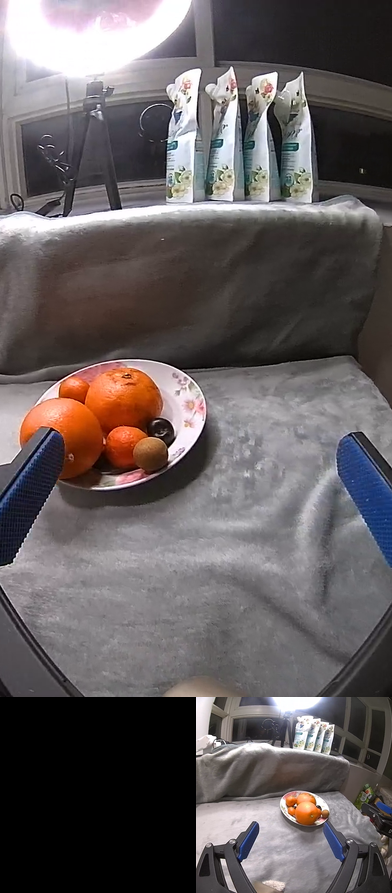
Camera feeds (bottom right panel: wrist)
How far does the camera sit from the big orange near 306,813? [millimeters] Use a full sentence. The big orange near 306,813 appears at a camera distance of 222 millimeters.
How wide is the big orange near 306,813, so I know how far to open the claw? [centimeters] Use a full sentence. The big orange near 306,813 measures 6.3 centimeters across.
